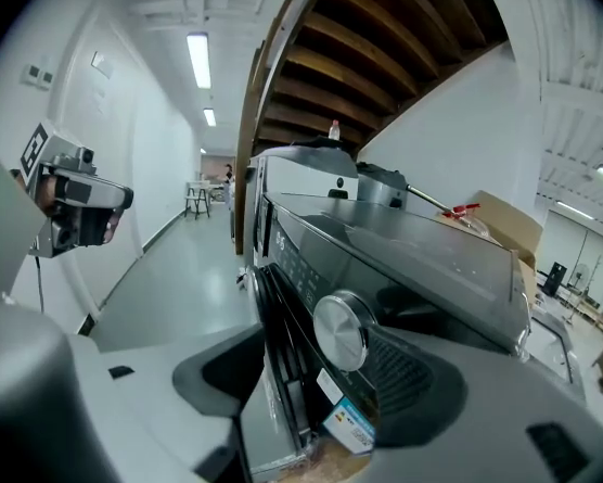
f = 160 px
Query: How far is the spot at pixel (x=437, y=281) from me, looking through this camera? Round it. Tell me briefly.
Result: The spot at pixel (x=437, y=281) is at a depth of 8 centimeters.
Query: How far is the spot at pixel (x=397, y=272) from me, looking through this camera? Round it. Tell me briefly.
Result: The spot at pixel (x=397, y=272) is at a depth of 9 centimeters.
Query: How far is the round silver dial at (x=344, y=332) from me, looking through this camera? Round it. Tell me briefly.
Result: The round silver dial at (x=344, y=332) is at a depth of 10 centimeters.
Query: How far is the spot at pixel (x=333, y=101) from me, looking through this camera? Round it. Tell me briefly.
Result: The spot at pixel (x=333, y=101) is at a depth of 117 centimeters.
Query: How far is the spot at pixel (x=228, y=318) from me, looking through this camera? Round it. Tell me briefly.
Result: The spot at pixel (x=228, y=318) is at a depth of 102 centimeters.
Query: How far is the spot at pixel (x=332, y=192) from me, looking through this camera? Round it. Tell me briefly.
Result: The spot at pixel (x=332, y=192) is at a depth of 77 centimeters.
